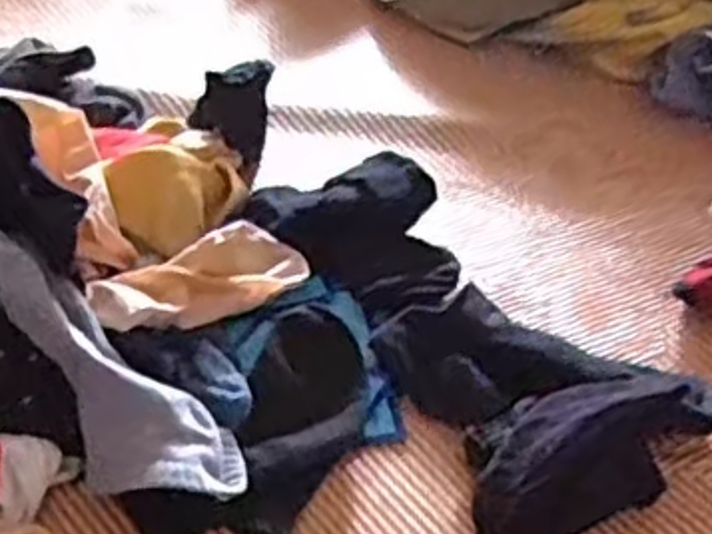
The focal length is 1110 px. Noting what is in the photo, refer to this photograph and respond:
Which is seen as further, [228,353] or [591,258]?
[591,258]

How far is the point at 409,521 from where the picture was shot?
55.0 centimetres

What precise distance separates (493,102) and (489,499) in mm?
354

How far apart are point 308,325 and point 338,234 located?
3.11 inches

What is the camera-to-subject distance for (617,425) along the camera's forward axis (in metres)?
0.517

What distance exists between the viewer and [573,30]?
0.810 metres

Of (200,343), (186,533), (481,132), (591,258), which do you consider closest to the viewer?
(186,533)

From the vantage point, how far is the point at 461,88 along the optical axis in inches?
31.58

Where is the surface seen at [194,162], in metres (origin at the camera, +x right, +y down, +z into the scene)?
(-0.096, -0.062, 0.657)

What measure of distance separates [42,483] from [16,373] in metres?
0.056

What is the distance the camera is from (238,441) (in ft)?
1.817

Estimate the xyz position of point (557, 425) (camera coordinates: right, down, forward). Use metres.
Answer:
(0.094, 0.074, 0.525)

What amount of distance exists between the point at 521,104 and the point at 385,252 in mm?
196

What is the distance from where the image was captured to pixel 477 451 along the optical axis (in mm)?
559

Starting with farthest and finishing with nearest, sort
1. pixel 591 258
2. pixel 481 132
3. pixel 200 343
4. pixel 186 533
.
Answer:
pixel 481 132 → pixel 591 258 → pixel 200 343 → pixel 186 533

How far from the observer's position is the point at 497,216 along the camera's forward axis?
712 millimetres

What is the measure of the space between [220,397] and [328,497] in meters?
0.074

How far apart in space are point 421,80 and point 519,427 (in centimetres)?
33.8

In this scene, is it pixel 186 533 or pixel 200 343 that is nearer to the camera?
pixel 186 533

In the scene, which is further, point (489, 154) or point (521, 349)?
point (489, 154)

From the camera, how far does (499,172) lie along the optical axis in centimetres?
75.5

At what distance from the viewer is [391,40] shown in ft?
2.705

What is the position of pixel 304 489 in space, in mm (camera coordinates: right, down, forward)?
(-26, 110, 546)
